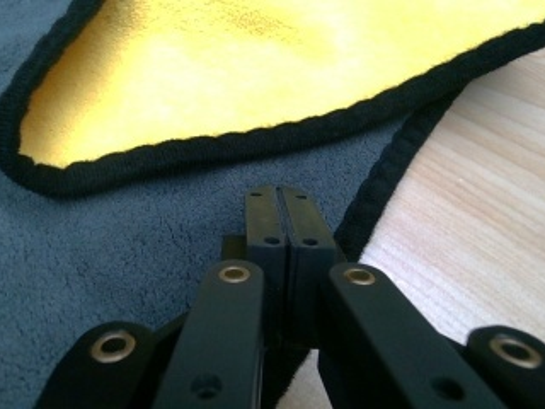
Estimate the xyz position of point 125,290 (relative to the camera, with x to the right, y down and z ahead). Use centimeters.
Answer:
(-3.4, 2.0, 8.4)

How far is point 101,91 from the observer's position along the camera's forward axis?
0.114 m

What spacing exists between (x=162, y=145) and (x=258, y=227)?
0.137 ft

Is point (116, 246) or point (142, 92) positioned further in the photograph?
point (142, 92)

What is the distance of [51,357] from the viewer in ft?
0.250

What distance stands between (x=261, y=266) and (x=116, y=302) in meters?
0.036

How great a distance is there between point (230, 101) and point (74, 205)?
0.057 meters

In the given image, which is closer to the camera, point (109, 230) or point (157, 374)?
point (157, 374)

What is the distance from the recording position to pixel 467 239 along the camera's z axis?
12.3cm

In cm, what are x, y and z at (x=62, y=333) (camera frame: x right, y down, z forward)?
(-4.7, 2.9, 7.8)

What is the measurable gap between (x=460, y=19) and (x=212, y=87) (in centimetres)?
11.0

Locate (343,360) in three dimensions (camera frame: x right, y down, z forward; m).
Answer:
(0.012, 0.026, 0.063)

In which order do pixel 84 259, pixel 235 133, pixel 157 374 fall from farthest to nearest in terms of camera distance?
pixel 235 133 → pixel 84 259 → pixel 157 374

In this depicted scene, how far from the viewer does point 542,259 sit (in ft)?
0.407

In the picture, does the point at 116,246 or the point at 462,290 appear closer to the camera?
the point at 116,246

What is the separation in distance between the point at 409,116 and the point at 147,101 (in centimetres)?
9.0

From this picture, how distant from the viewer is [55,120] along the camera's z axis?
0.104m

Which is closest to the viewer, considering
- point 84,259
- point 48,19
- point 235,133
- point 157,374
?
point 157,374

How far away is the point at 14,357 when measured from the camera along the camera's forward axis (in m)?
0.075

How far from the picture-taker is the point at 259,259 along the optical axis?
0.074 m

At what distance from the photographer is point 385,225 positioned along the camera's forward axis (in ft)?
0.380

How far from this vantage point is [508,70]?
16.6cm
